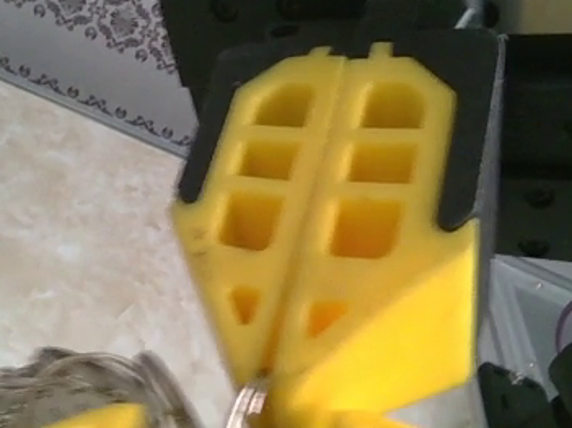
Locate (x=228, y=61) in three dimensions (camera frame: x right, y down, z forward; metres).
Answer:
(-0.011, -0.030, 0.125)

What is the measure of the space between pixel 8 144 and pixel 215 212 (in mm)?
519

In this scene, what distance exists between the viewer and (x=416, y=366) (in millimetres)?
100

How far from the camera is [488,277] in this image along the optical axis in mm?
111

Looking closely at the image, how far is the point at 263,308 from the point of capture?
96 millimetres

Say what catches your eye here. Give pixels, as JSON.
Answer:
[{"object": "fringe", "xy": [39, 386]}]

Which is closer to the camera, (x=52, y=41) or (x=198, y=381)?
(x=198, y=381)

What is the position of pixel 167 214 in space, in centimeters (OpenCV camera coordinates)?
(-11.1, 0.0, 58.9)

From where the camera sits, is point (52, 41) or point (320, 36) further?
point (52, 41)

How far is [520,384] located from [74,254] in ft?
1.385

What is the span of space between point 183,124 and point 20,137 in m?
0.213

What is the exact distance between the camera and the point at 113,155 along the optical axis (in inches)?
24.35

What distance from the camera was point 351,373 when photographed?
0.307ft

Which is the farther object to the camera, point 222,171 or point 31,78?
point 31,78

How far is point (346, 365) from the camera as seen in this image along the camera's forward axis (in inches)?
3.63

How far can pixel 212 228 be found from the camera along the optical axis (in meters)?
0.105

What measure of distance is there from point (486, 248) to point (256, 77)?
51mm

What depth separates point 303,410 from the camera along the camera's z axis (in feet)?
0.303
